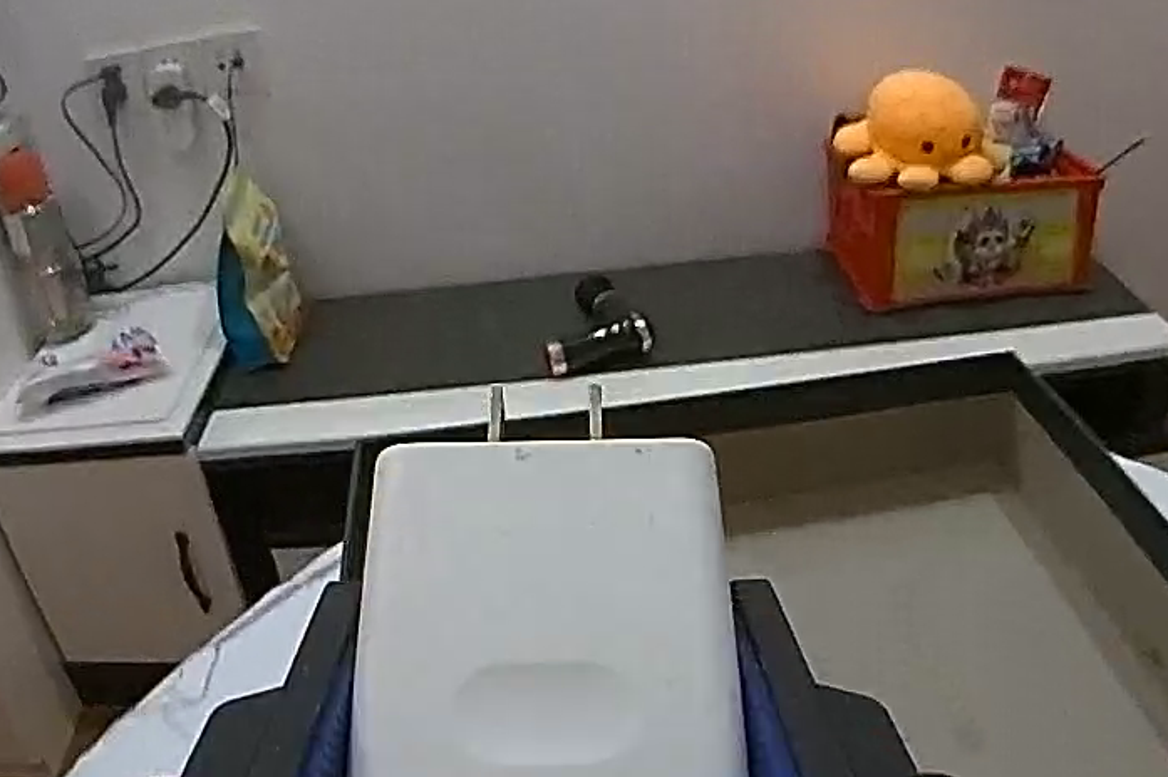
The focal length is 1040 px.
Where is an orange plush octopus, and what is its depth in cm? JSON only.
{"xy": [919, 136], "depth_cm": 113.2}
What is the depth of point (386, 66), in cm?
127.5
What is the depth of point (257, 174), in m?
1.336
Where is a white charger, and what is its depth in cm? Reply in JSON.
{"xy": [547, 742], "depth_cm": 9.0}
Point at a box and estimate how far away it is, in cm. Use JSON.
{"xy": [1012, 235], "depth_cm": 117.4}
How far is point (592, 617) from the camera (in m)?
0.097
